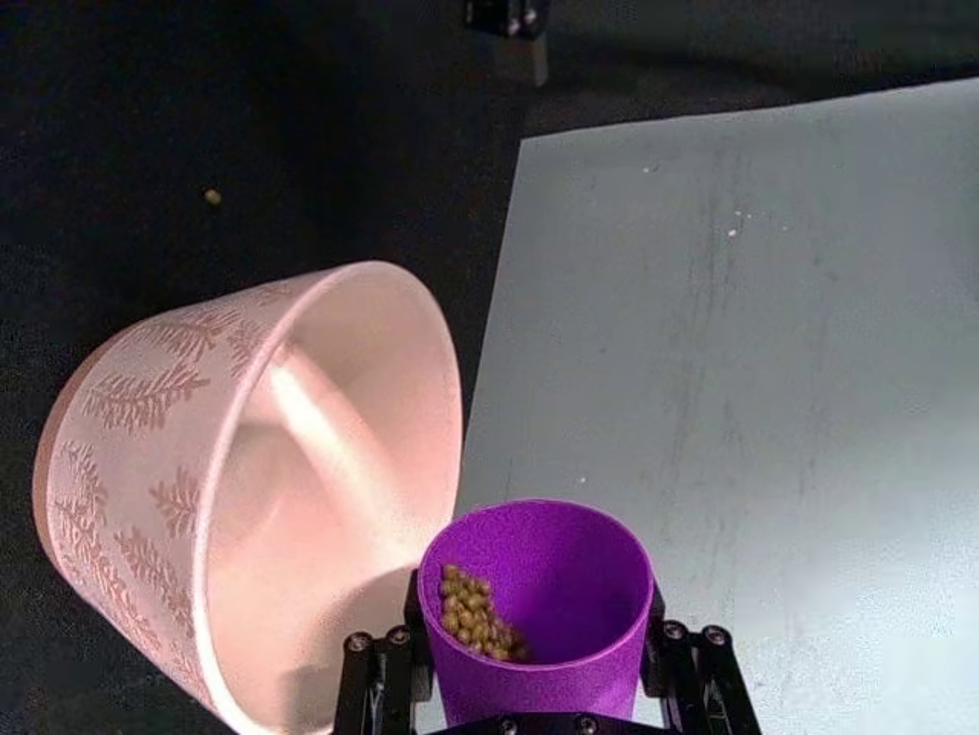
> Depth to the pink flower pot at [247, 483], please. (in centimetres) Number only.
22.5
